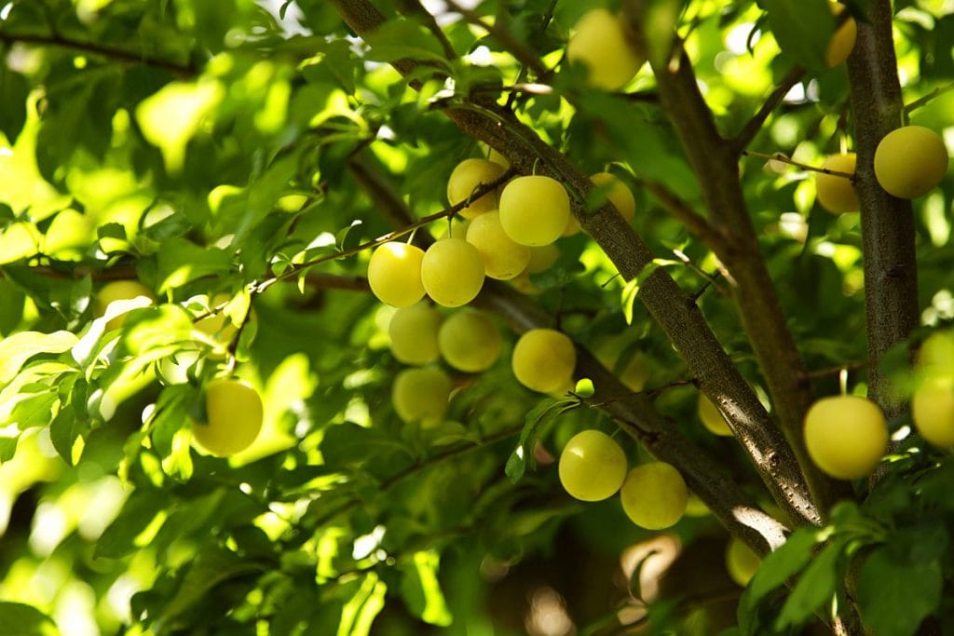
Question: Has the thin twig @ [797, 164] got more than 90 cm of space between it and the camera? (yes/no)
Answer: no

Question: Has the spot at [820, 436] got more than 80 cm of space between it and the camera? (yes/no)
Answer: no

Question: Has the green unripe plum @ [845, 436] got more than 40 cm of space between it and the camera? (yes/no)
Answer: yes

